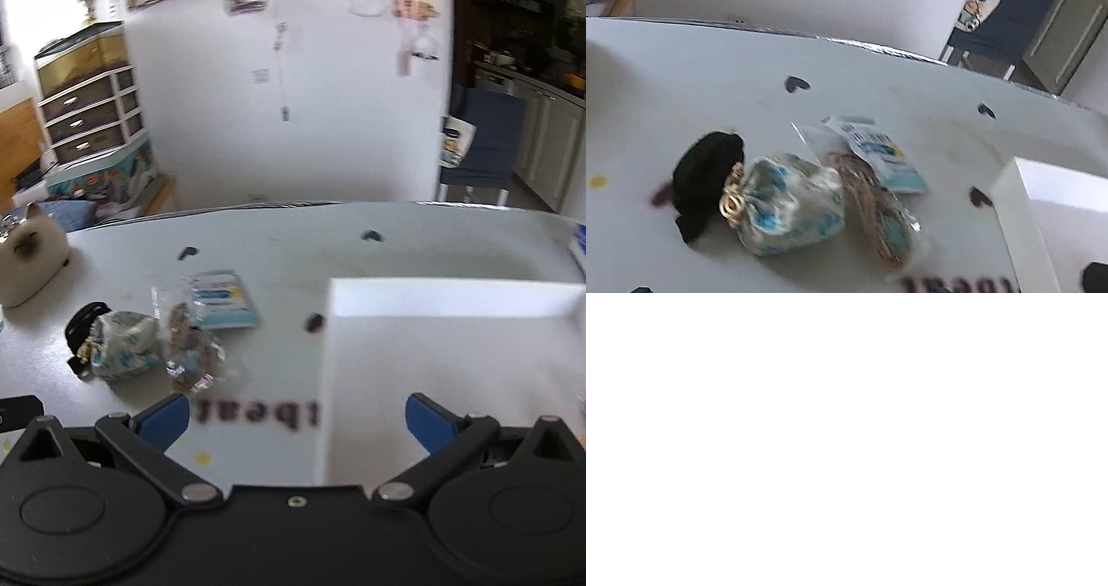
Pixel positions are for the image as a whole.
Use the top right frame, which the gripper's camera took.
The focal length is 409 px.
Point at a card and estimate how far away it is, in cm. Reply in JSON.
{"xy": [880, 154], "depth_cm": 34.6}
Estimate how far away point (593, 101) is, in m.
0.352
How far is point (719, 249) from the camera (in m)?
0.284
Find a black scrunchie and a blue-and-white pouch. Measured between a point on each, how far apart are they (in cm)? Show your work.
Black scrunchie: at (708, 176), depth ≈ 27.6 cm
Blue-and-white pouch: at (793, 206), depth ≈ 26.3 cm
Difference in the image plane ≈ 6.1 cm
Depth difference = 27.6 − 26.3 = 1.3 cm
Distance = √(difference in the image plane² + depth difference²) = √(6.1² + 1.3²) = 6.2 cm
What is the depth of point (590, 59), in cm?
39.0
